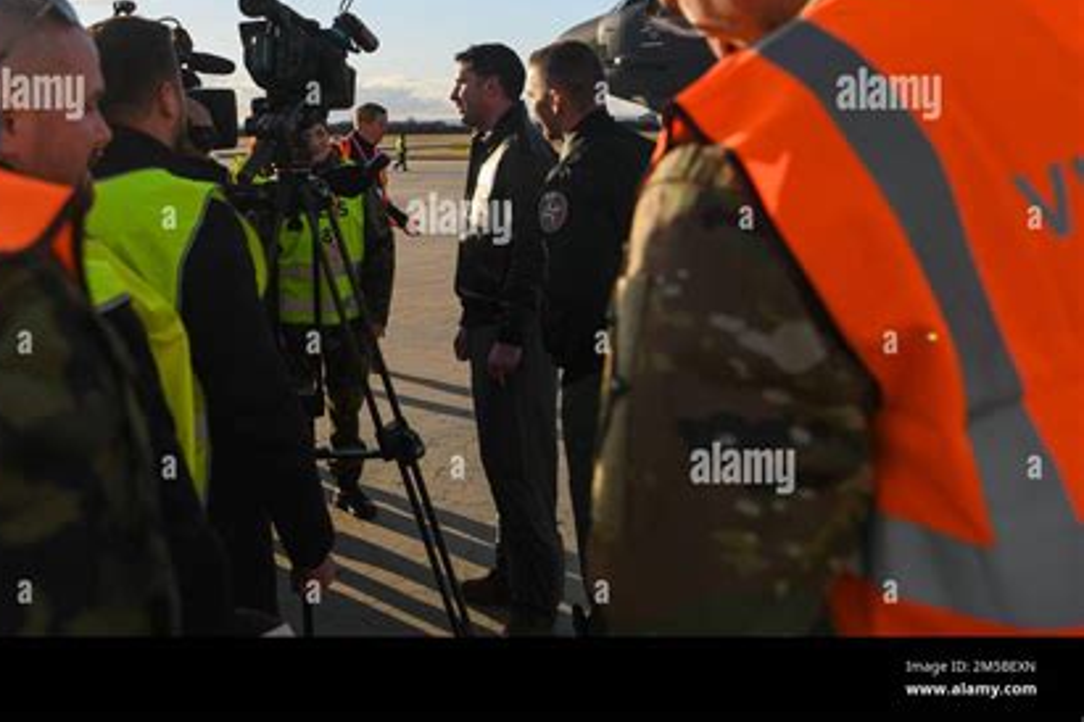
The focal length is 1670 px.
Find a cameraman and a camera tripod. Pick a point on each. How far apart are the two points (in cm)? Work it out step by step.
Cameraman: pixel (212, 317), depth ≈ 342.6 cm
Camera tripod: pixel (354, 343), depth ≈ 455.0 cm
Difference in the image plane ≈ 24.8 cm
Depth difference = 455.0 − 342.6 = 112.4 cm
Distance = √(difference in the image plane² + depth difference²) = √(24.8² + 112.4²) = 115.1 cm
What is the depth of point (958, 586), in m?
2.16
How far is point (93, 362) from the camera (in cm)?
219.7
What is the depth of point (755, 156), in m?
2.14
